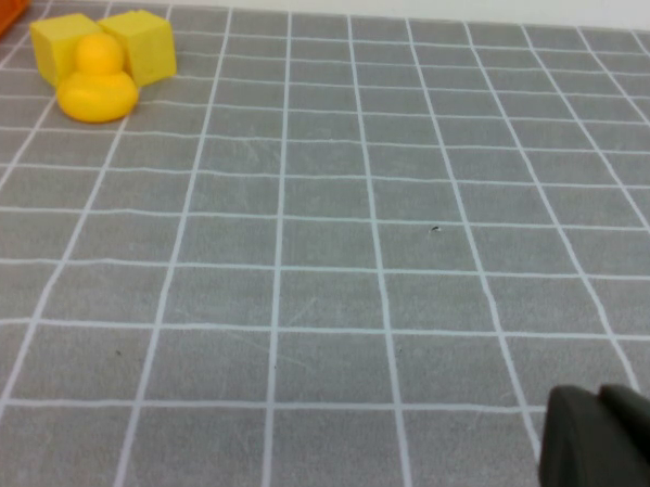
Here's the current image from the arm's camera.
The distance from the camera to the surface at [421, 335] minus the distance to the surface at [119, 462] comes out to 5.5 centimetres.
Measured in 3D, the distance from the surface at [119, 462] to the surface at [421, 335] is 12.9 centimetres.
The depth of the surface at [298, 406] is 24.8 centimetres.
From where the picture was taken, the surface at [124, 103] is about 39.7 centimetres away.
Measured from the camera, the farther of the surface at [582, 151] and the surface at [5, 220] is the surface at [582, 151].
